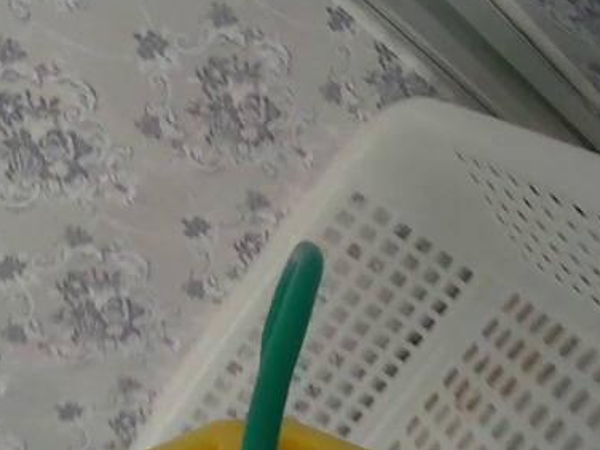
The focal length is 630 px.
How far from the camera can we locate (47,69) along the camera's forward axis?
0.24 m

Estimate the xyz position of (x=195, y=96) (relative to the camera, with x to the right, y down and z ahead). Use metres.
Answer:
(-0.046, -0.056, 0.267)

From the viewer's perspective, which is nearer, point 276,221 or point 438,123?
point 438,123

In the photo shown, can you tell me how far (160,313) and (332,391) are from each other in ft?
0.32

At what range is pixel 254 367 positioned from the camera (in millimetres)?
315

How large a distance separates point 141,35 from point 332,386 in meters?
0.20

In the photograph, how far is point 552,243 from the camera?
0.26m

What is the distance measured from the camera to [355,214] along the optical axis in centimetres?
30.3

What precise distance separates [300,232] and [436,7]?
11.6 cm

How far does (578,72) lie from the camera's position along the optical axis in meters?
0.29

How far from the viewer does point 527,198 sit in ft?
0.81

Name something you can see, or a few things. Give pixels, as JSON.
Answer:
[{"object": "green cable", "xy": [276, 355]}]

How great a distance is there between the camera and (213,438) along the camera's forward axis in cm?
8.3

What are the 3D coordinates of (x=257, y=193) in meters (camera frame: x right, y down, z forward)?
(-0.021, -0.015, 0.299)

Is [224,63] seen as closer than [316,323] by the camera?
Yes

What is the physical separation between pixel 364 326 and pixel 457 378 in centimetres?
5.1

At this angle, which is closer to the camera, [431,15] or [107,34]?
[107,34]

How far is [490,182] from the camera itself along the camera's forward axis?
264 mm
